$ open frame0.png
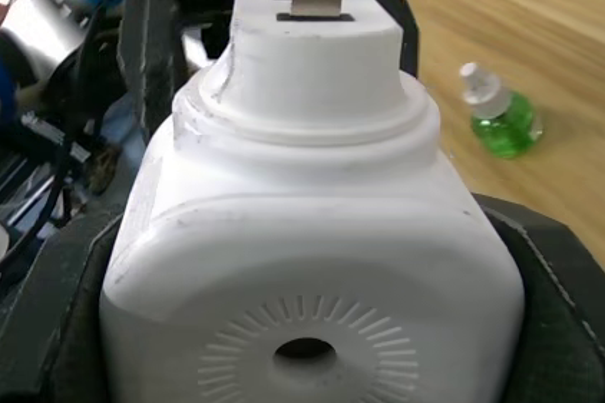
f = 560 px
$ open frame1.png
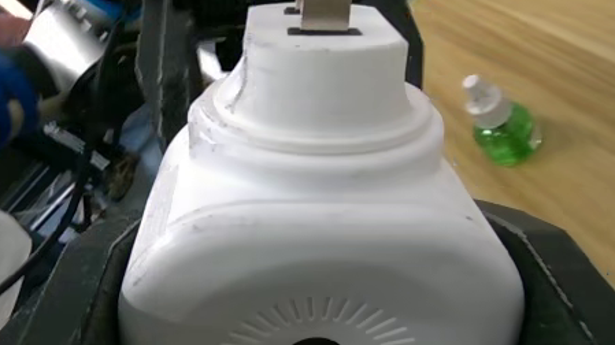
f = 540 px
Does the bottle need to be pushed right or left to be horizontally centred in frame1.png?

left

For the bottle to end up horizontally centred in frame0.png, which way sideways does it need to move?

left

